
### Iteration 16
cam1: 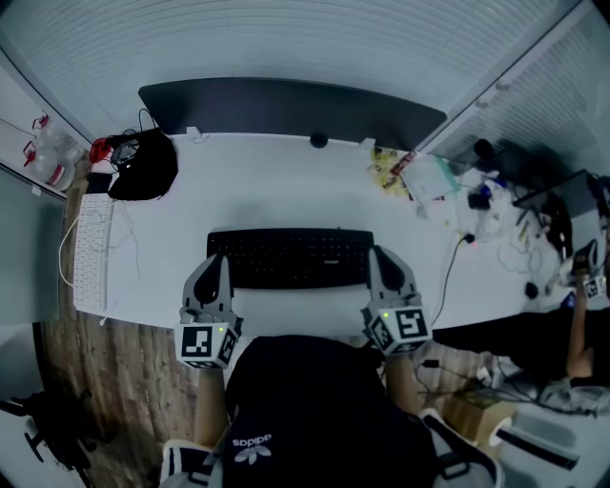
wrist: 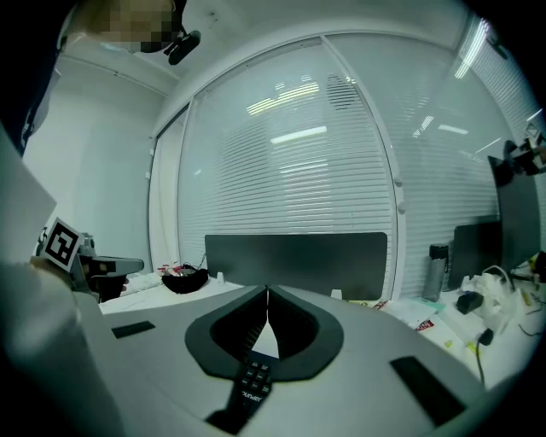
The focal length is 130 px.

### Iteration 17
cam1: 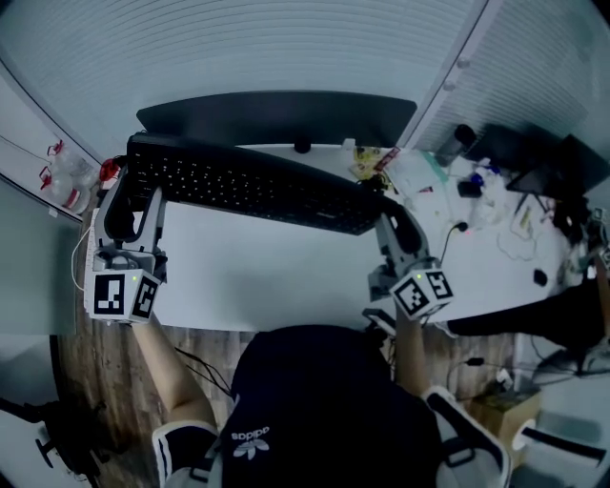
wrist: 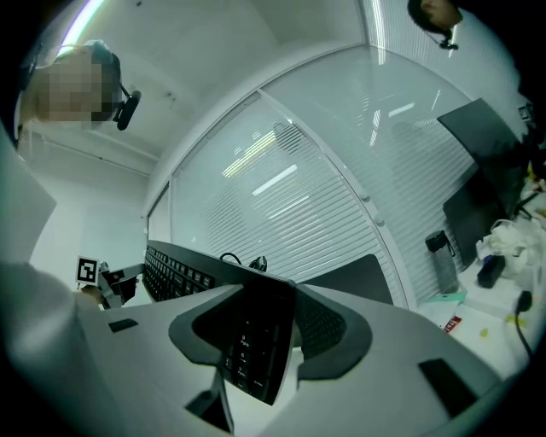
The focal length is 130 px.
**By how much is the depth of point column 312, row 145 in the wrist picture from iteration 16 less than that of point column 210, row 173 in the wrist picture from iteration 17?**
38.6 cm

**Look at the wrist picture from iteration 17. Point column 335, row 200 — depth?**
43.0 cm

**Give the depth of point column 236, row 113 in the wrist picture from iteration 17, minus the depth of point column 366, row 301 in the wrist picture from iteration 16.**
56.4 cm

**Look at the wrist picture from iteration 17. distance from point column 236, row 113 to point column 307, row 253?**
121.5 cm

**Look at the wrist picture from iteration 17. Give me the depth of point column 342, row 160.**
43.3 cm

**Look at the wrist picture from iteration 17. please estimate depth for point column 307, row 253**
44.1 cm

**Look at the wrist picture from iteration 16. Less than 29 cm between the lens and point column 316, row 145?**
no

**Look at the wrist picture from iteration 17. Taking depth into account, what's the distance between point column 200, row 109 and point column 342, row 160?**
195.3 cm

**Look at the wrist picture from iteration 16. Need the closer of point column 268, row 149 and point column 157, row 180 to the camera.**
point column 268, row 149

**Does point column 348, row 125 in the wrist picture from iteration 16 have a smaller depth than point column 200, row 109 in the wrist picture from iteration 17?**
yes

